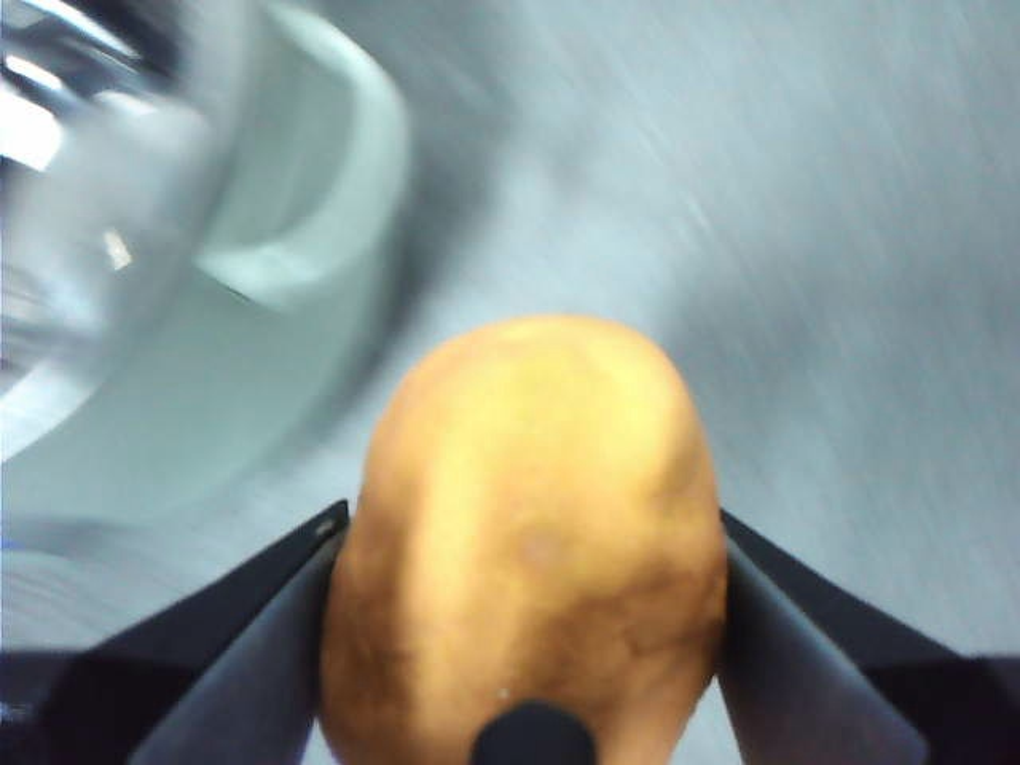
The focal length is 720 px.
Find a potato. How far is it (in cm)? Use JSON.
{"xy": [526, 528], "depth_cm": 8.5}
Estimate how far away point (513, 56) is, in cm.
32.0
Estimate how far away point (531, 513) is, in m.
0.09
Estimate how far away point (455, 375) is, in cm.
9.8
